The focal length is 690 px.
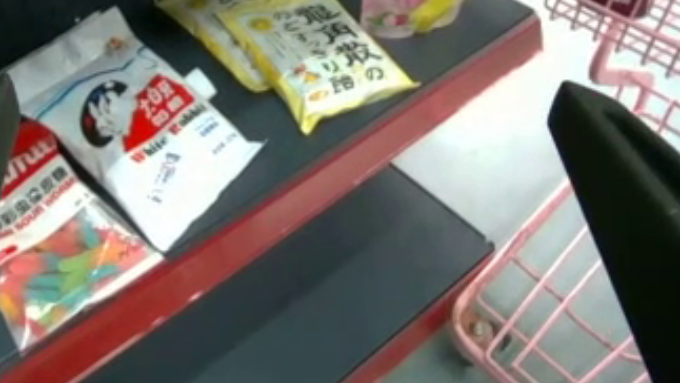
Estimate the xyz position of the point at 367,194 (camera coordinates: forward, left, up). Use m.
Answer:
(1.005, -0.035, -0.005)

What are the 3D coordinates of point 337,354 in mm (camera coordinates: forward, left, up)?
(862, 7, -199)

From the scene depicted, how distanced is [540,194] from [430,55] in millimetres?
585

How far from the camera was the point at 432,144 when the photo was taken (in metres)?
1.23

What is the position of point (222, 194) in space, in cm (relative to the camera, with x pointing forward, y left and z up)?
(54.7, 9.6, -0.3)

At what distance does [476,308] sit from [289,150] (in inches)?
17.83

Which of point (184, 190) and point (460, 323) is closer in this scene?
point (184, 190)

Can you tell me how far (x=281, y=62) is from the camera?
2.042ft

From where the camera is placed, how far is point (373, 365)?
88.4 centimetres

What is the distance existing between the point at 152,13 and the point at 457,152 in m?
0.68

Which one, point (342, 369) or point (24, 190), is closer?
point (24, 190)

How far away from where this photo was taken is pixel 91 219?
1.618 ft

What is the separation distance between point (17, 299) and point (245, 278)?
1.515ft

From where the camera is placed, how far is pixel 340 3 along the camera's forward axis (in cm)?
72.9

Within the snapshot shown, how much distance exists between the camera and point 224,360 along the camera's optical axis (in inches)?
33.16

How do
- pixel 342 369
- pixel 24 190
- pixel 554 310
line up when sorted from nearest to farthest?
1. pixel 24 190
2. pixel 342 369
3. pixel 554 310

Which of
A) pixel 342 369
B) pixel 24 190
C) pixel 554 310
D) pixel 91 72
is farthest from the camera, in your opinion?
pixel 554 310

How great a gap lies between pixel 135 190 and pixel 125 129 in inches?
2.14

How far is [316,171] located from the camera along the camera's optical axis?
0.58 meters

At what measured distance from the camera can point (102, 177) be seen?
52.1cm

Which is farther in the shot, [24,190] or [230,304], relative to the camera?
[230,304]

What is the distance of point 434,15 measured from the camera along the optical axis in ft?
2.28

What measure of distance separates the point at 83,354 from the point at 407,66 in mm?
389
